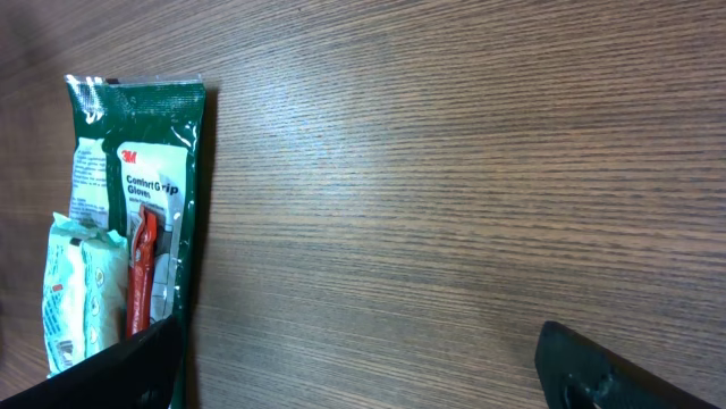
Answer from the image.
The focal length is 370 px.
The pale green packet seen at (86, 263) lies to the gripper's left.
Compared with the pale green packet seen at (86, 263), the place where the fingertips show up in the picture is lower.
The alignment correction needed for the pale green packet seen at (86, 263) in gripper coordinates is 17.8 centimeters to the left and 6.2 centimeters down.
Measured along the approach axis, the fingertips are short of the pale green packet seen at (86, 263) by 12.6 centimeters.
